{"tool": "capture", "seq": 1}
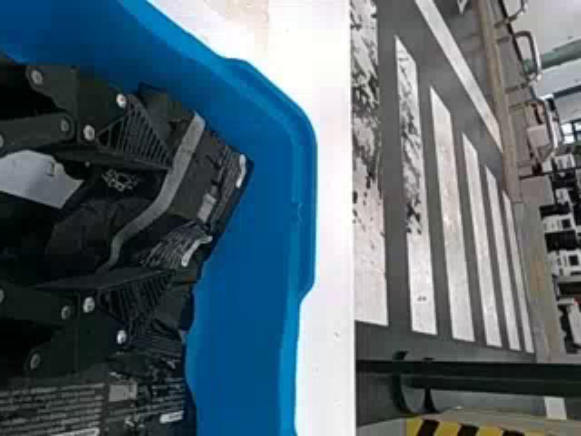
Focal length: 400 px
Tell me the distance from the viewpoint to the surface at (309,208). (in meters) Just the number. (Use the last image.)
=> 0.25
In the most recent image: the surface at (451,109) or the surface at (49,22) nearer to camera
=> surface at (49,22)
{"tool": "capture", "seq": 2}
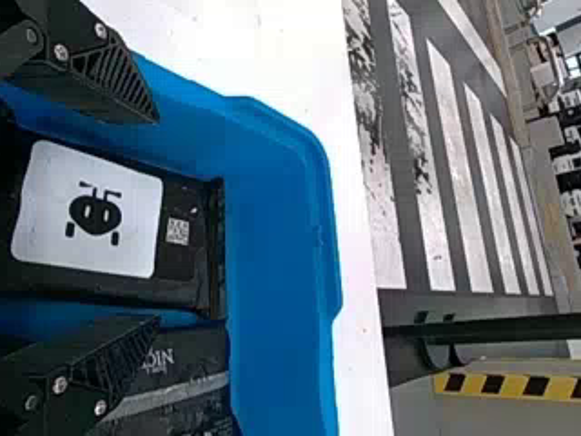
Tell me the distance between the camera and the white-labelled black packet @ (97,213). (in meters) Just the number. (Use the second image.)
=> 0.20
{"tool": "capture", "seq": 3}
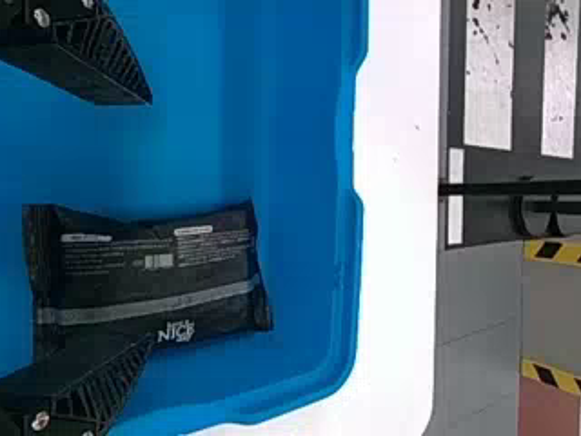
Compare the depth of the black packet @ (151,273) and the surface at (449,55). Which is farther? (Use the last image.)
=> surface at (449,55)
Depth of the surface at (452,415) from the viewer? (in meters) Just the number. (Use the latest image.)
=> 1.73
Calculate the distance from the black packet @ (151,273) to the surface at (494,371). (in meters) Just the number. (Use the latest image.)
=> 2.14
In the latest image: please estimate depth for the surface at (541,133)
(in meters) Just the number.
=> 2.09
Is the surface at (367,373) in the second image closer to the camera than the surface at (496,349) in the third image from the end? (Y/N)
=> Y
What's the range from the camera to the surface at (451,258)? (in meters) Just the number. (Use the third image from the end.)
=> 3.16
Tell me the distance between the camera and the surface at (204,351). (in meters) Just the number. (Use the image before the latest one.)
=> 0.22
